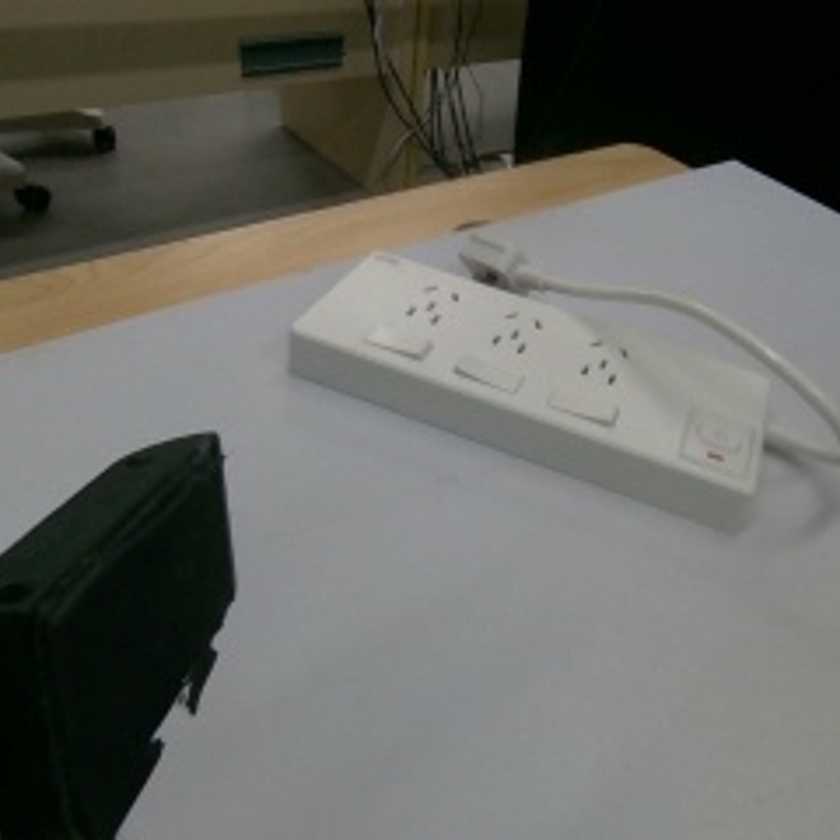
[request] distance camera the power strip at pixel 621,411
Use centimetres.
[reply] About 32.9 cm.
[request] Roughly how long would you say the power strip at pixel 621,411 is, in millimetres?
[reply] About 209 mm, I think.
